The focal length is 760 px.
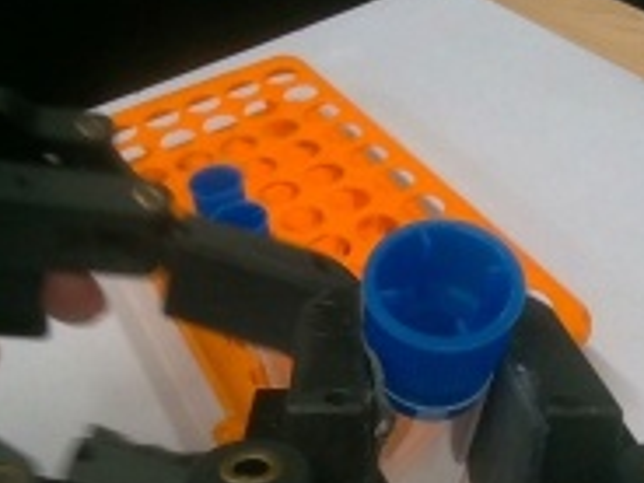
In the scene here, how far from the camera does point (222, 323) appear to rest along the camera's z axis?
15.8 centimetres

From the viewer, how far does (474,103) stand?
456 mm

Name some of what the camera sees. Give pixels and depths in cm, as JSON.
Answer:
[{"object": "orange rack", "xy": [306, 117], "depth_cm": 38.1}, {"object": "tube", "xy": [442, 313], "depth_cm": 8.7}]

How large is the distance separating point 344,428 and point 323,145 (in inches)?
11.56

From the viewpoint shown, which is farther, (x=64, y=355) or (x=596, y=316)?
(x=64, y=355)

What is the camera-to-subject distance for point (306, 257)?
152 mm

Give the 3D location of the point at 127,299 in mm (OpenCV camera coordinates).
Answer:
(-92, 28, 365)

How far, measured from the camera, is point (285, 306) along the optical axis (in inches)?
5.99

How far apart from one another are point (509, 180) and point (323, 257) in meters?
0.27

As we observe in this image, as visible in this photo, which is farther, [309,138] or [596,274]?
[309,138]

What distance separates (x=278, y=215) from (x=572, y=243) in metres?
0.14

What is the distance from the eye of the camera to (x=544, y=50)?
49.2 centimetres

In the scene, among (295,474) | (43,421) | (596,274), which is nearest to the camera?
(295,474)

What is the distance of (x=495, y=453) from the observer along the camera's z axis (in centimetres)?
8.4

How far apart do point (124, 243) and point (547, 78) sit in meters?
0.37

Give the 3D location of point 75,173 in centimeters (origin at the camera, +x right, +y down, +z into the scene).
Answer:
(-4.9, -1.3, 15.4)

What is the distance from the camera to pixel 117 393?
1.057 ft

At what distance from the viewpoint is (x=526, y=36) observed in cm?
50.9
